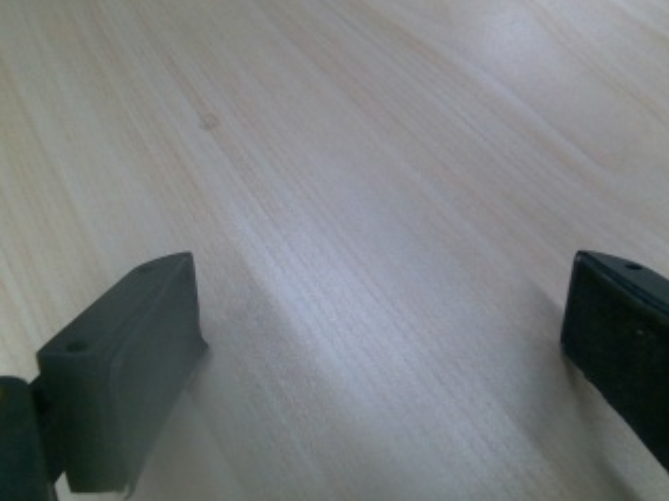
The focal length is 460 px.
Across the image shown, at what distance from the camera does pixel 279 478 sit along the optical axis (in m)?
0.091

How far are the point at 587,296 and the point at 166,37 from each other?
14.8cm

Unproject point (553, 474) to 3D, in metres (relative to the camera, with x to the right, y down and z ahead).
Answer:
(0.043, 0.044, 0.090)

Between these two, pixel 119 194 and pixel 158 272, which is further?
pixel 119 194

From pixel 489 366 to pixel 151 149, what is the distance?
0.349 ft

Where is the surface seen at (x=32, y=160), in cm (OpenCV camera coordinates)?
(-8.5, -2.6, 13.1)

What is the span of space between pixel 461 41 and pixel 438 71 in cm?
1.7

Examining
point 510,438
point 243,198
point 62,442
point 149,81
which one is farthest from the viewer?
point 149,81

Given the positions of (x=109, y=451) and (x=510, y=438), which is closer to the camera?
(x=109, y=451)

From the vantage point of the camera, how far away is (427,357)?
0.334 feet

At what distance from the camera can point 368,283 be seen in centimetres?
11.1

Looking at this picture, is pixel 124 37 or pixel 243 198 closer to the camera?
pixel 243 198

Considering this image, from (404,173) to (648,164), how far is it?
68mm

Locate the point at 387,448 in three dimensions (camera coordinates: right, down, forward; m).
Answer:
(0.011, 0.040, 0.093)

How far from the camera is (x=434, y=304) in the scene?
108 mm

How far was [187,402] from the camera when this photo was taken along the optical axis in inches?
3.89

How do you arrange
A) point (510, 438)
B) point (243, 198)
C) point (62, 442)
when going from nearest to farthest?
point (62, 442)
point (510, 438)
point (243, 198)

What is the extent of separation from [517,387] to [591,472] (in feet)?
0.067

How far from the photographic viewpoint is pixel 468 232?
4.58 inches

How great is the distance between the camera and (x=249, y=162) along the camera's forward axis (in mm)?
129

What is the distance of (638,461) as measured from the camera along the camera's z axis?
0.091 m

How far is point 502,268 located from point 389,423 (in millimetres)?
46

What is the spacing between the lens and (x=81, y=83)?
5.72 inches
